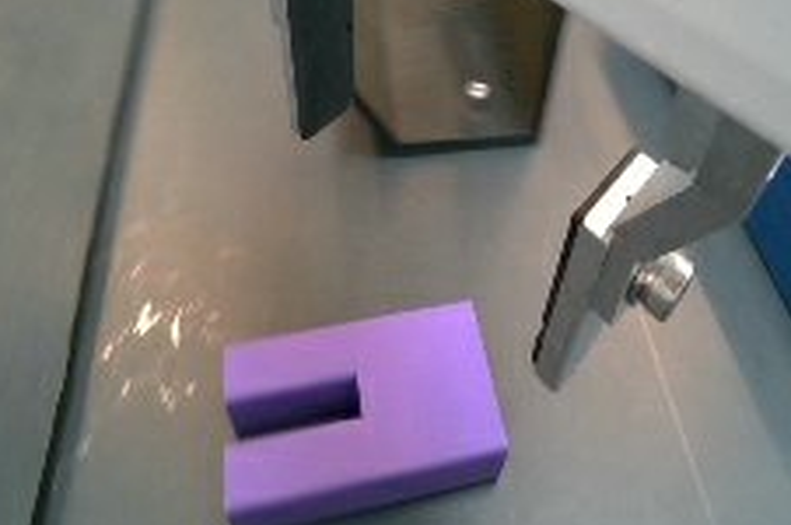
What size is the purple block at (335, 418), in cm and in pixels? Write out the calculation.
Physical size ≈ 10.1 cm
Opposite edges: (238, 441), (491, 383)
Size in the image = sqrt((491 - 238)^2 + (441 - 383)^2) = 260 px
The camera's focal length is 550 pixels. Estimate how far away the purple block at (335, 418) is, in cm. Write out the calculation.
Distance from the camera = focal length * physical size / size in the image = 550 * 10.1 / 260 = 21.4 cm
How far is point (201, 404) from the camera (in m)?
0.23
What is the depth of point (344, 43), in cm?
15.4
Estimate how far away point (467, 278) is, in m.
0.26
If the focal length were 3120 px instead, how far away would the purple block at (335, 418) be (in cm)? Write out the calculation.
Distance from the camera = focal length * physical size / size in the image = 3120 * 10.1 / 260 = 121.2 cm
